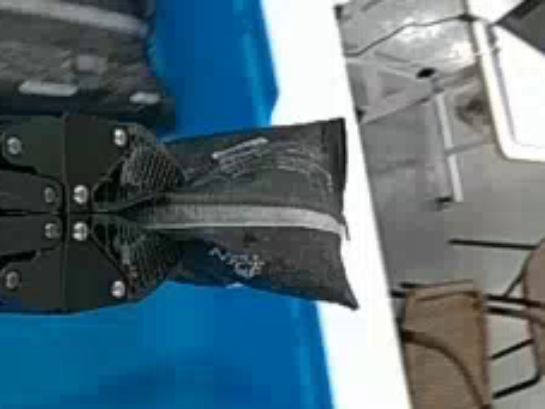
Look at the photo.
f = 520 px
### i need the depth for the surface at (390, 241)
189.3 cm

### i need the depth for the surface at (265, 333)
30.1 cm

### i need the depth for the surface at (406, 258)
194.4 cm

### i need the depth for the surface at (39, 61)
26.4 cm

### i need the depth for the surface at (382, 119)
203.0 cm

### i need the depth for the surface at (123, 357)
31.5 cm

